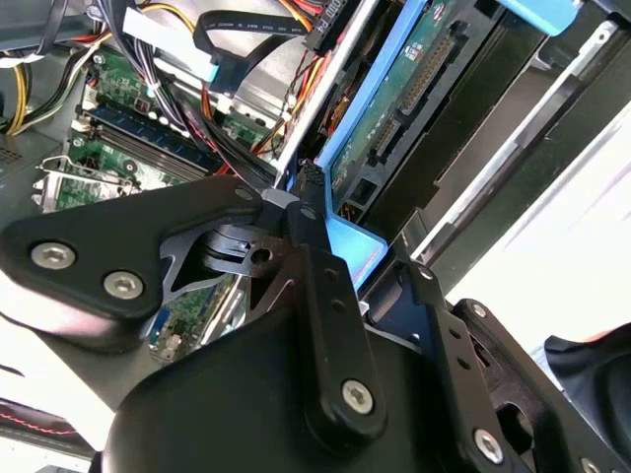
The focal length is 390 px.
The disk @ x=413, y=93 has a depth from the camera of 0.133 m.
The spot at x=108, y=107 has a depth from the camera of 0.294 m.
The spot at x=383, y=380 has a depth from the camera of 0.077 m.
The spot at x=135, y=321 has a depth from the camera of 0.064 m.
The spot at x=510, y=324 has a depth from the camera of 0.444 m.
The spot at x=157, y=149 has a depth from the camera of 0.308 m.
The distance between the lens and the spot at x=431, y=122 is 0.137 m.
